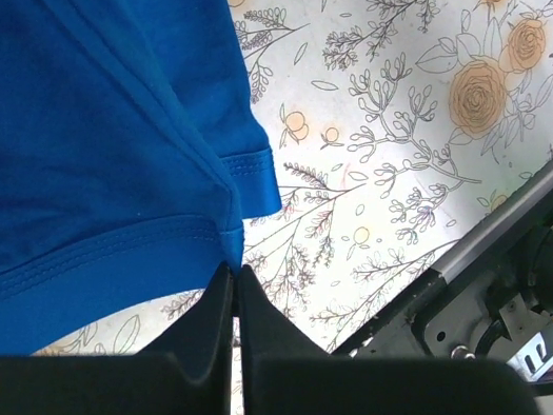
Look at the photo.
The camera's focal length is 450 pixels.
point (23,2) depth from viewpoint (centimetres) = 15
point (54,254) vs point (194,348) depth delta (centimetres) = 9
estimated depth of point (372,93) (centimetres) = 22
